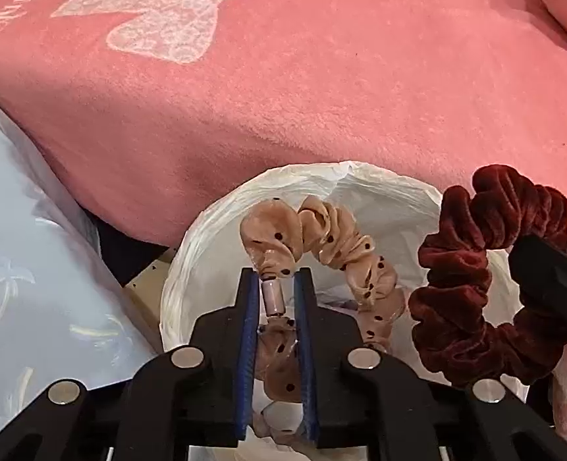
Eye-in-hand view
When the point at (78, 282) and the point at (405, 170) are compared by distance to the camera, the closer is the point at (78, 282).
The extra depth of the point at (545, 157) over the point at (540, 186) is 18.2 cm.
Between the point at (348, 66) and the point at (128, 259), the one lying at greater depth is the point at (128, 259).
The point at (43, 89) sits 34.1 cm from the camera.
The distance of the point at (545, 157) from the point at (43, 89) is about 49.2 cm.
